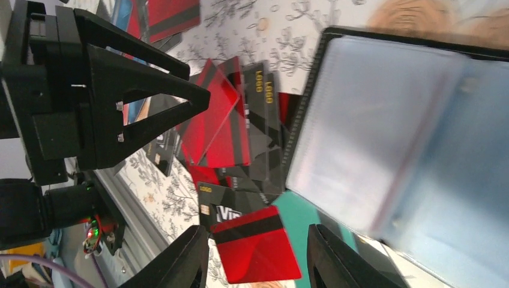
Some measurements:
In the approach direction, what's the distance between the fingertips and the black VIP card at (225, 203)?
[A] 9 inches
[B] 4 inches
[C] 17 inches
B

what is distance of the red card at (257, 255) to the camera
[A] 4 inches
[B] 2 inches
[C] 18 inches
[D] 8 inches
D

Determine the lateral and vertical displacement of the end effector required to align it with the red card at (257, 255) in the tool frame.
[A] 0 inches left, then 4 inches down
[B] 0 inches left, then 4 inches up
A

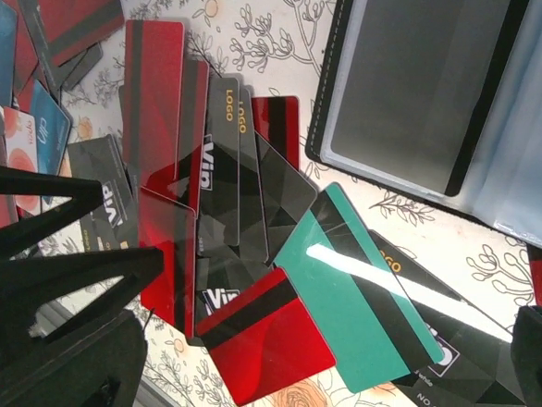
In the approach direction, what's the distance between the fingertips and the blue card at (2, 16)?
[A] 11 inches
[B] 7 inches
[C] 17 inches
A

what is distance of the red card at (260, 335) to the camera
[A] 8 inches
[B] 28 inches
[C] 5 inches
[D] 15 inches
A

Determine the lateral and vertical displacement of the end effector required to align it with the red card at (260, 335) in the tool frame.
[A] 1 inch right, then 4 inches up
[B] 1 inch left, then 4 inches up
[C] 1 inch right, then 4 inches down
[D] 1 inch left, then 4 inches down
D

